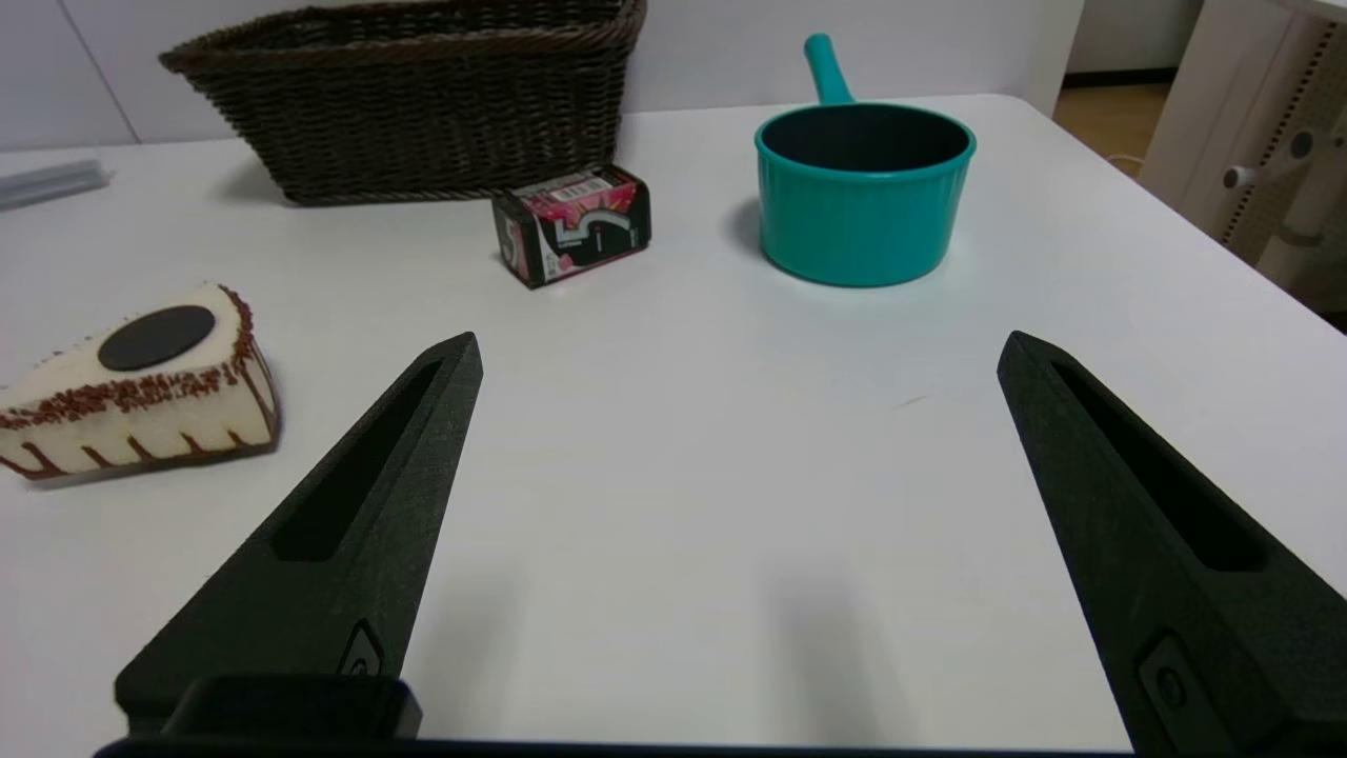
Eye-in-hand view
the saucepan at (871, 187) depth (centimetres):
32.6
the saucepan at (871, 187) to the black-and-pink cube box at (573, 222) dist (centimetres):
15.1
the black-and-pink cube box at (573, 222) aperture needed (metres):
0.050
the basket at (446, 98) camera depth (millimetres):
430
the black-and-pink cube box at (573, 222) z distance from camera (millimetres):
358
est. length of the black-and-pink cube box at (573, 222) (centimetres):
8.4
